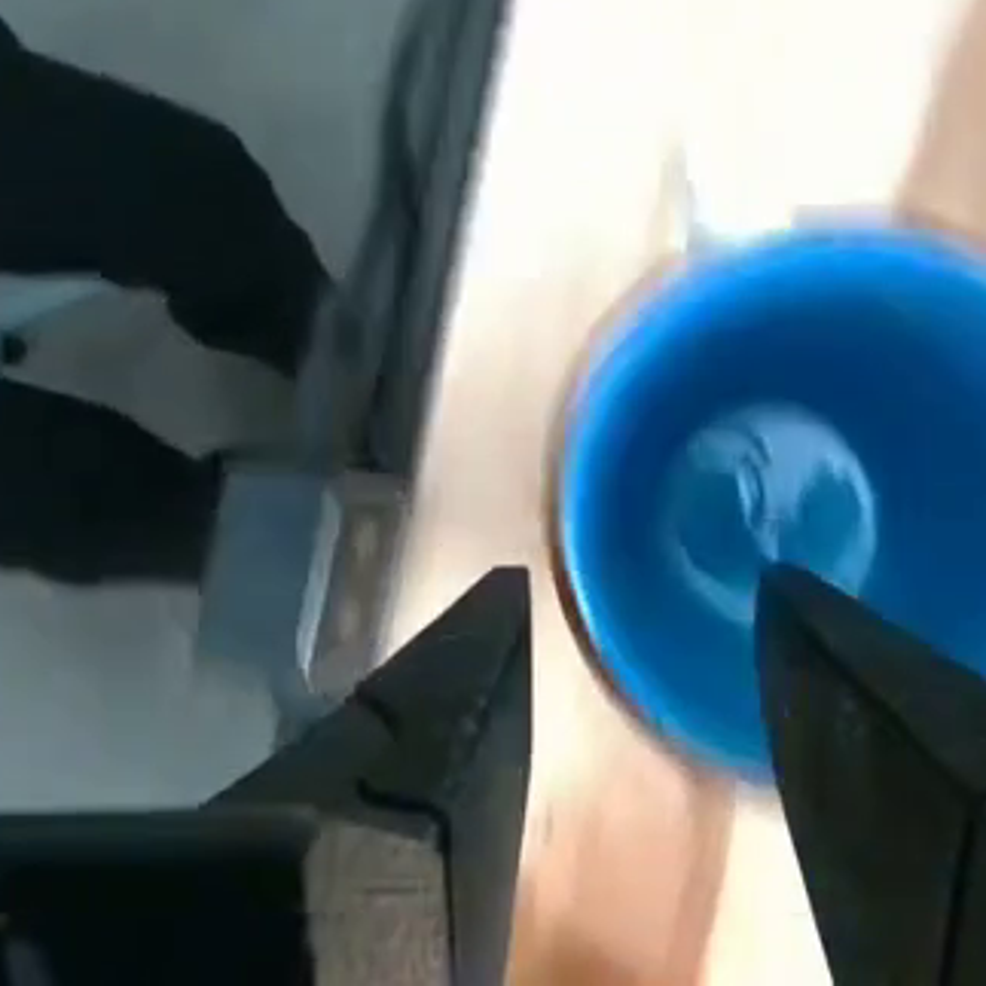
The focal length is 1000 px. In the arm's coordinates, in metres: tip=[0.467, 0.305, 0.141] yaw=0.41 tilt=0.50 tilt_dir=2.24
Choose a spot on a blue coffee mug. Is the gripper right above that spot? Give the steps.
Blue coffee mug: at (847, 499)
Spot straight below the gripper: (679, 584)
Offset right in the picture ~ 0.039 m
Offset up in the picture ~ 0.020 m
Picture right, in the arm's axes = (cos(yaw), sin(yaw)) = (cos(0.41), sin(0.41)) = (0.917, 0.399)
Picture up, in the arm's axes = (-sin(yaw), cos(yaw)) = (-0.399, 0.917)
Move = offset right * picture right + offset up * picture up = 0.039 * (0.917, 0.399) + 0.020 * (-0.399, 0.917) = (0.028, 0.034) m
Goal = tip + move = (0.467, 0.305) + (0.028, 0.034) = (0.495, 0.339) m
Distance to move = sqrt(0.028**2 + 0.034**2) = 0.044 m
Lined up (within 0.02 m)? 0.044 >= 0.02, so no
